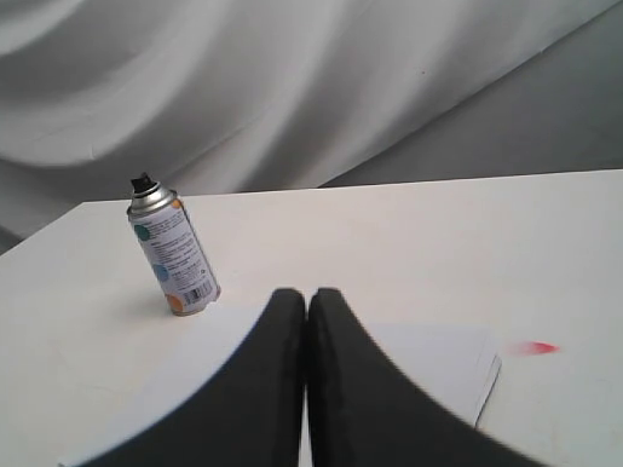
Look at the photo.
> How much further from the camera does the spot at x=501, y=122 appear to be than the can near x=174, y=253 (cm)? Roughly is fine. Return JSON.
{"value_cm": 30}
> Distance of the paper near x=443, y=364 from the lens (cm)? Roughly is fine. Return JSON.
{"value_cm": 47}
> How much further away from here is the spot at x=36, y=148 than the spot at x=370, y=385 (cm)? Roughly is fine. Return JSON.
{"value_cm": 138}
